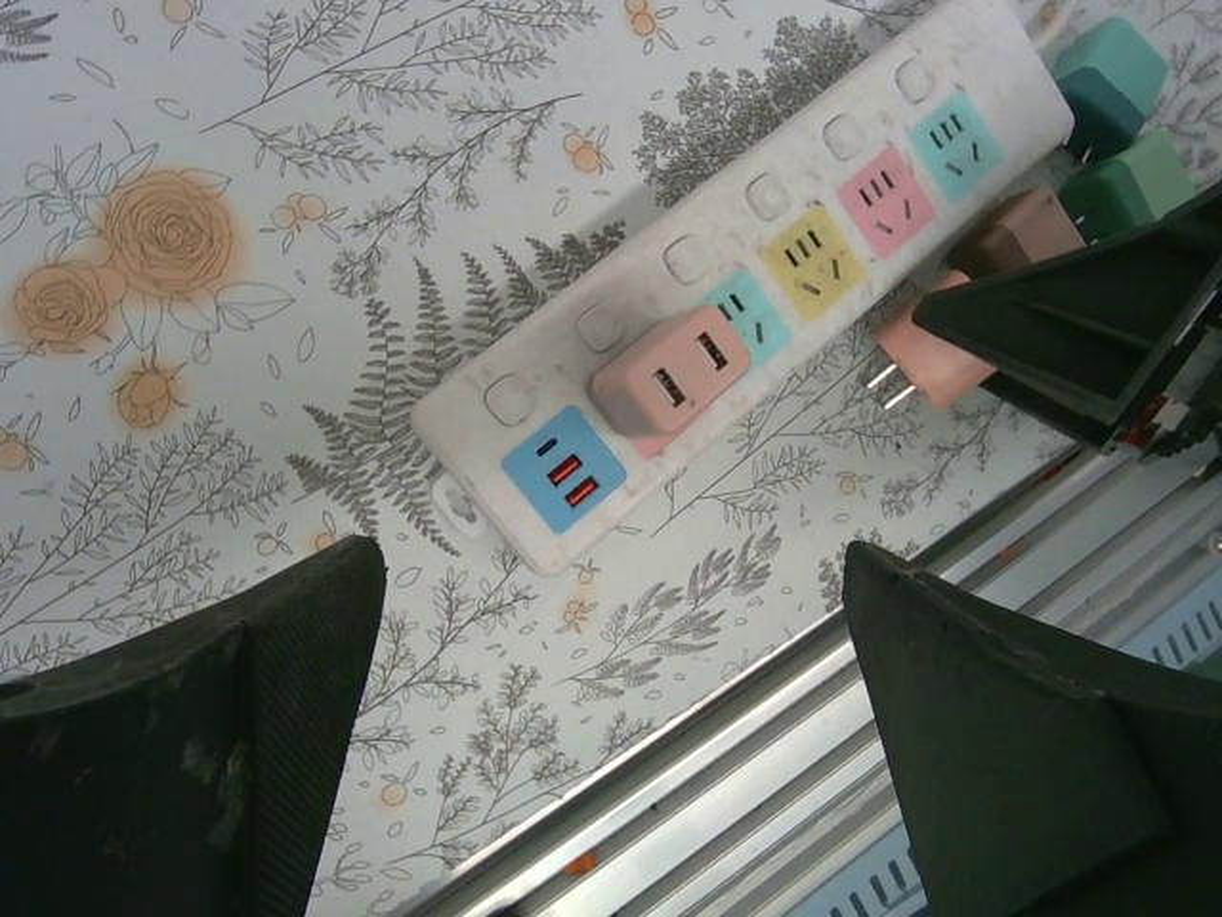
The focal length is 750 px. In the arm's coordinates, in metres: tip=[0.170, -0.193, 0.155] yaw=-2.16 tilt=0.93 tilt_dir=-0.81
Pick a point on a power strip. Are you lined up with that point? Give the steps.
Power strip: at (799, 237)
Going straight down, the gripper lands at: (522, 522)
Gap right in the image ≈ 0.106 m
Gap up in the image ≈ 0.107 m
Image right, in the arm's axes = (cos(yaw), sin(yaw)) = (cos(-2.16), sin(-2.16)) = (-0.556, -0.831)
Image up, in the arm's axes = (-sin(yaw), cos(yaw)) = (0.831, -0.556)
Move = gap right × image right + gap up × image up = 0.106 × (-0.556, -0.831) + 0.107 × (0.831, -0.556) = (0.030, -0.148) m
New position = tip + move = (0.170, -0.193) + (0.030, -0.148) = (0.200, -0.341) m
Distance to move = √(0.030² + (-0.148)²) = 0.151 m
Lined up (within 0.02 m)? 0.151 ≥ 0.02, so no
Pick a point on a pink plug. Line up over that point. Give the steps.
Pink plug: at (940, 371)
Going straight down, the gripper lands at: (522, 522)
Gap right in the image ≈ 0.172 m
Gap up in the image ≈ 0.058 m
Image right, in the arm's axes = (cos(yaw), sin(yaw)) = (cos(-2.16), sin(-2.16)) = (-0.556, -0.831)
Image up, in the arm's axes = (-sin(yaw), cos(yaw)) = (0.831, -0.556)
Move = gap right × image right + gap up × image up = 0.172 × (-0.556, -0.831) + 0.058 × (0.831, -0.556) = (-0.047, -0.175) m
New position = tip + move = (0.170, -0.193) + (-0.047, -0.175) = (0.123, -0.368) m
Distance to move = √((-0.047)² + (-0.175)²) = 0.181 m
Lined up already (within 0.02 m)? 0.181 ≥ 0.02, so no
